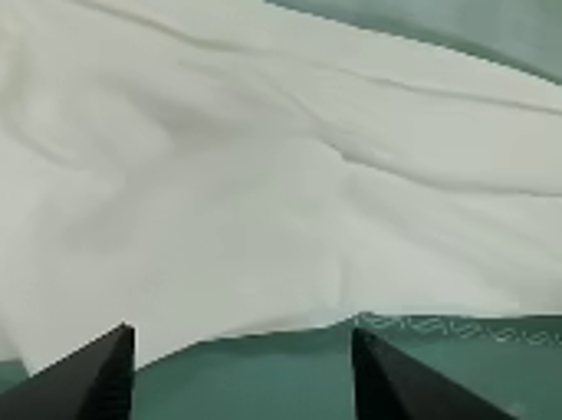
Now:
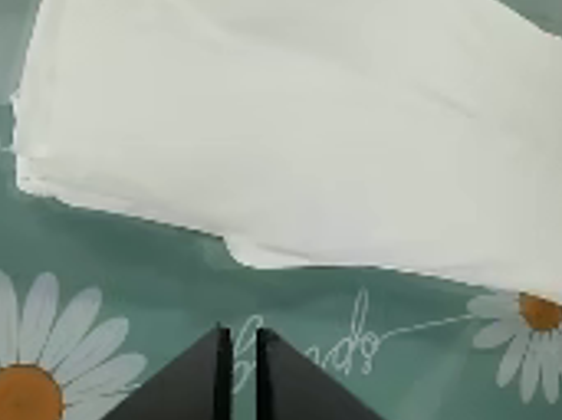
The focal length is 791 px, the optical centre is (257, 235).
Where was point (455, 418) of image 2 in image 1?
out of view
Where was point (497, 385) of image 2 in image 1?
out of view
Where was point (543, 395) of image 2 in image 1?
out of view
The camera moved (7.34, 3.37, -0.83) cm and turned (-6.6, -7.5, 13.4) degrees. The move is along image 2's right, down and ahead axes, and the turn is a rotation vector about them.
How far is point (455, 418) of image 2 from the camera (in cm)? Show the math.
In image 1: out of view, so can't triangulate
Depth ≈ 44.4 cm
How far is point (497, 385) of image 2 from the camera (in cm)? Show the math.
In image 1: out of view, so can't triangulate
Depth ≈ 45.9 cm
